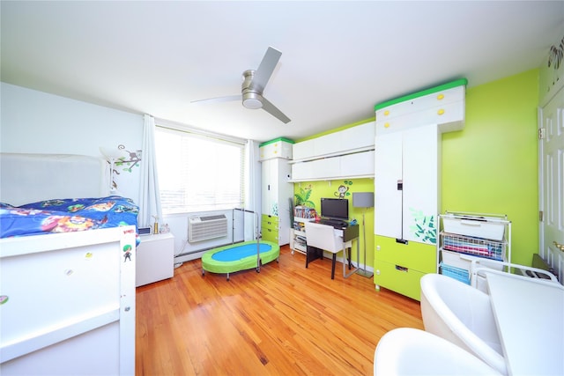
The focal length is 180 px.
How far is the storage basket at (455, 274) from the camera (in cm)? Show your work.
Edge pixels: (439, 266), (470, 279)
Physical size ≈ 33.1 cm
Apparent size = √((470 - 439)² + (279 - 266)²) = 34 px
Distance from the camera = focal length · physical size / apparent size = 180 · 33.1 / 34 = 175.2 cm
